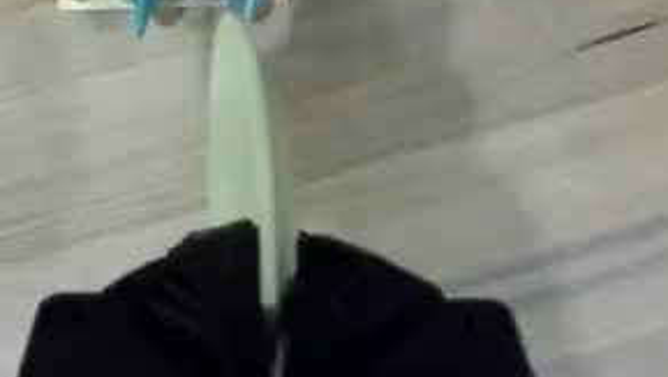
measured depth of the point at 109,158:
0.479 m
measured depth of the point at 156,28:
0.472 m
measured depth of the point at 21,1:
0.462 m
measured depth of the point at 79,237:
0.484 m
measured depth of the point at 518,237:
0.510 m
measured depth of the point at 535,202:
0.508 m
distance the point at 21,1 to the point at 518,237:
0.317 m
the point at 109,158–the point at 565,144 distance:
0.264 m
